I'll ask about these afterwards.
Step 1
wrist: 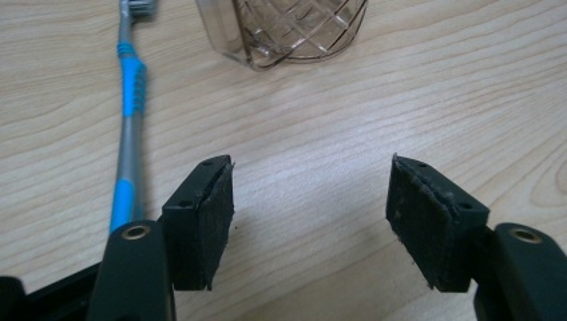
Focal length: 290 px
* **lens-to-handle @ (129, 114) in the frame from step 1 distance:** 124 mm
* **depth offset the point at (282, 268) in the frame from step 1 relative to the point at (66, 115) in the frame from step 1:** -30 mm
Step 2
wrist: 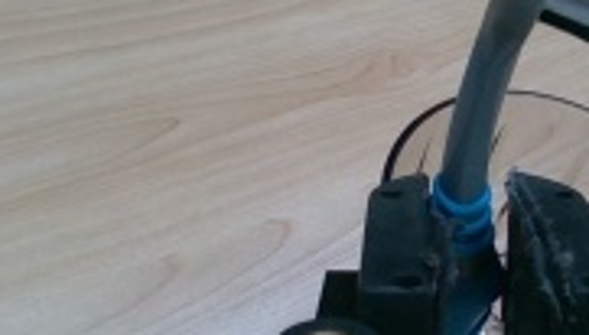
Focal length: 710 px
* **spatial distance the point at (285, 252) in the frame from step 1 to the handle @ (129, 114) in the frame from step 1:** 87 mm
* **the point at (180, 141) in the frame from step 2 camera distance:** 287 mm
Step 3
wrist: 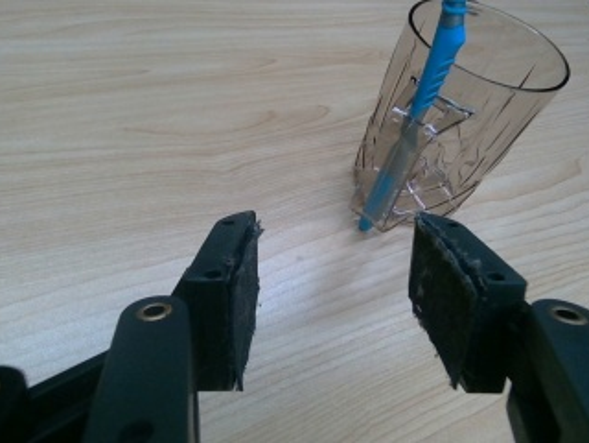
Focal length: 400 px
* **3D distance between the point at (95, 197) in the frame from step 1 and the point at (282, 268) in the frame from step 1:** 80 mm
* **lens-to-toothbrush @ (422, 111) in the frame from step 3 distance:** 165 mm
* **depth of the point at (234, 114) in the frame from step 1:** 138 mm
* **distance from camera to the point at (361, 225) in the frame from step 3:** 226 mm
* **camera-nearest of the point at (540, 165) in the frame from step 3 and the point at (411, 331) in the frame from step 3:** the point at (411, 331) in the frame from step 3
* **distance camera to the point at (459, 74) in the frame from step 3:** 161 mm
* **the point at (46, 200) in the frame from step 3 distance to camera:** 205 mm
